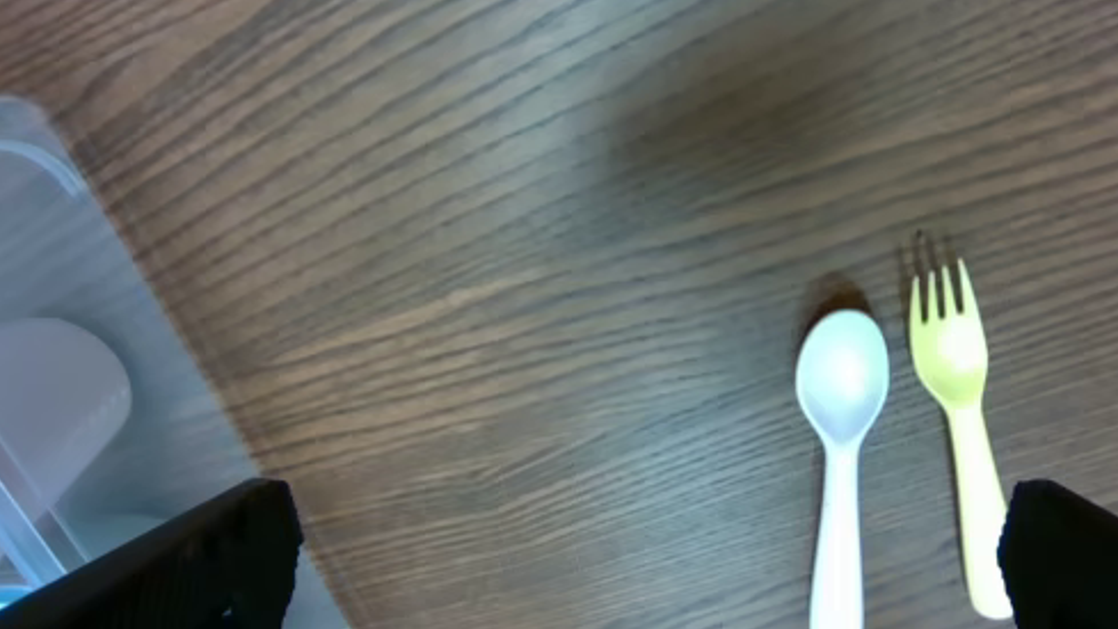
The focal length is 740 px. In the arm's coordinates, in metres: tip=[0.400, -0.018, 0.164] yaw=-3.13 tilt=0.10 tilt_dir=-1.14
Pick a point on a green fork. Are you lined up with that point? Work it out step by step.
Green fork: pixel (947, 335)
Where the gripper would land: (660, 188)
Offset right in the image ~ 0.101 m
Offset up in the image ~ -0.048 m
Image right, in the arm's axes = (cos(yaw), sin(yaw)) = (cos(-3.13), sin(-3.13)) = (-1.000, -0.012)
Image up, in the arm's axes = (-sin(yaw), cos(yaw)) = (0.012, -1.000)
Move = offset right * image right + offset up * image up = 0.101 * (-1.000, -0.012) + (-0.048) * (0.012, -1.000) = (-0.102, 0.047) m
New position = tip + move = (0.400, -0.018) + (-0.102, 0.047) = (0.298, 0.029) m
Length of the move = sqrt((-0.102)**2 + 0.047**2) = 0.112 m
Lined up (within 0.02 m)? 0.112 >= 0.02, so no
